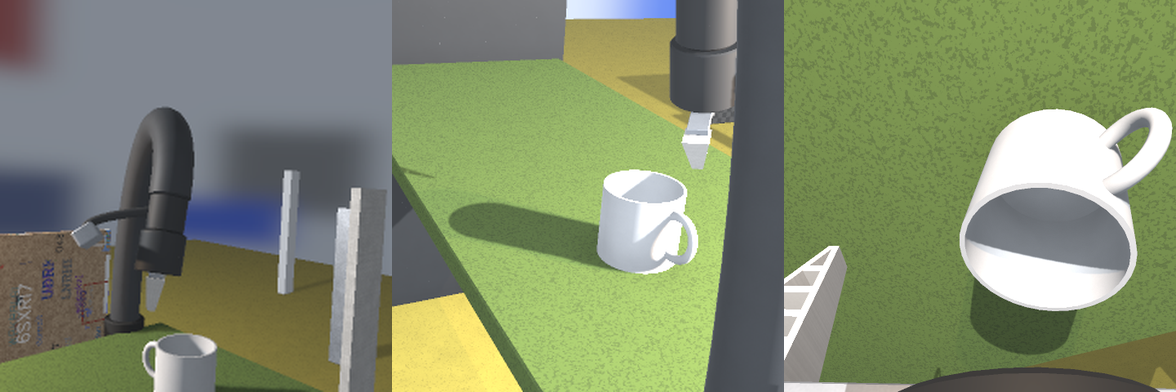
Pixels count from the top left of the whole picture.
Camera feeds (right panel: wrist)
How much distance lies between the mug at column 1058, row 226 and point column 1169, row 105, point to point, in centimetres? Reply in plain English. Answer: A straight line from the mug at column 1058, row 226 to point column 1169, row 105 would be 10.8 cm long.
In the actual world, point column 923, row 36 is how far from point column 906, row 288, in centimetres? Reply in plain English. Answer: The straight-line distance between point column 923, row 36 and point column 906, row 288 is 24.5 cm.
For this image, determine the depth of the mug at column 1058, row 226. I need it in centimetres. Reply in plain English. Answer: The mug at column 1058, row 226 appears at a camera distance of 28.1 cm.
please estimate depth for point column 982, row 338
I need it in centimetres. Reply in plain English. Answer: Relative to the camera, point column 982, row 338 sits at a depth of 40.3 cm.
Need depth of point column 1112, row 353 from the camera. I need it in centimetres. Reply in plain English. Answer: Point column 1112, row 353 is at a depth of 135.3 cm.
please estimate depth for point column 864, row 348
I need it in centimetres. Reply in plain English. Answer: Point column 864, row 348 has a depth from the camera of 46.9 cm.
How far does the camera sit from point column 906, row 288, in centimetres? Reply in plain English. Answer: In this image, the depth of point column 906, row 288 is roughly 38.0 cm.
